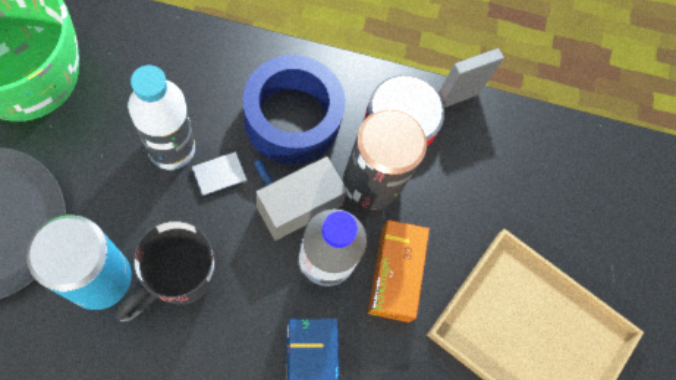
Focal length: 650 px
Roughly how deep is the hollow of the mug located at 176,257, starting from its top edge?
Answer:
Roughly 7.0 centimeters.
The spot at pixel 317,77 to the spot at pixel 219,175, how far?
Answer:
Roughly 15.1 centimeters.
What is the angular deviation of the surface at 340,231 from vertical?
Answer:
Roughly 90 deg.
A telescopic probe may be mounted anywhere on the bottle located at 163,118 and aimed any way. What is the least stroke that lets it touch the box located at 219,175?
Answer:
Roughly 0.9 centimeters.
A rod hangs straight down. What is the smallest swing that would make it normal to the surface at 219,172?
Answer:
Roughly 0 deg.
